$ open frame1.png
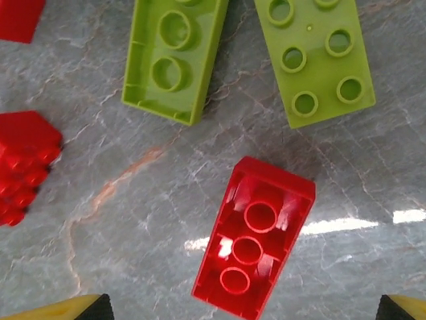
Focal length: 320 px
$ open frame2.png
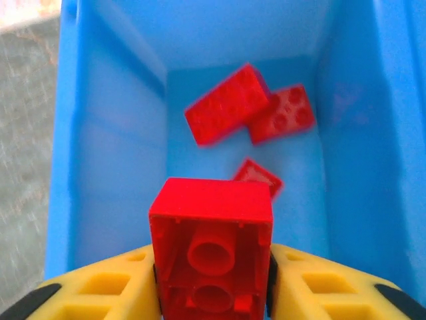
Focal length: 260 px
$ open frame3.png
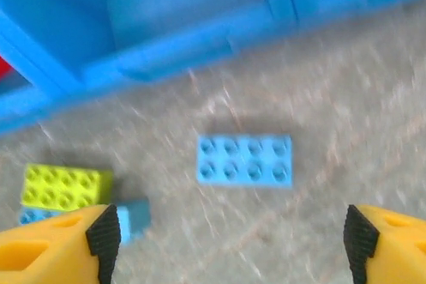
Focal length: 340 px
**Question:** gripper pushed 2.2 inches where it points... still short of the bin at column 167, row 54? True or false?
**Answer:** True.

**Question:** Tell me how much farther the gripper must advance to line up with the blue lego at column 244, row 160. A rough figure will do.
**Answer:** Still 4 inches.

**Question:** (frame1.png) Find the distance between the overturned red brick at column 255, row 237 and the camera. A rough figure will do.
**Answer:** It's 5 inches away.

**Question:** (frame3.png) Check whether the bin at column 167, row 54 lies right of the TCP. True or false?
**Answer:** False.

